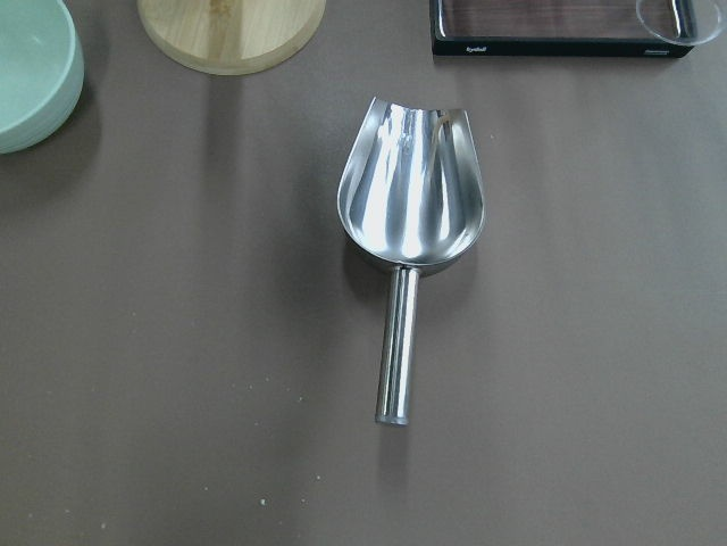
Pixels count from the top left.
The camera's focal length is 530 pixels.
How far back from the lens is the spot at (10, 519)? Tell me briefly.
I'd estimate 31.6 cm.
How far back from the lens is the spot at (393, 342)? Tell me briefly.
I'd estimate 30.4 cm.
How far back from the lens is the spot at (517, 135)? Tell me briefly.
I'd estimate 39.8 cm.
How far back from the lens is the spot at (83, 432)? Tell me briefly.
I'd estimate 33.1 cm.
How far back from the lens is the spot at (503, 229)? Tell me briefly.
I'd estimate 37.7 cm.
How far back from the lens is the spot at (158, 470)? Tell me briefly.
I'd estimate 32.6 cm.
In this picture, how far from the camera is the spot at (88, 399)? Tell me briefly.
Approximately 33.6 cm.
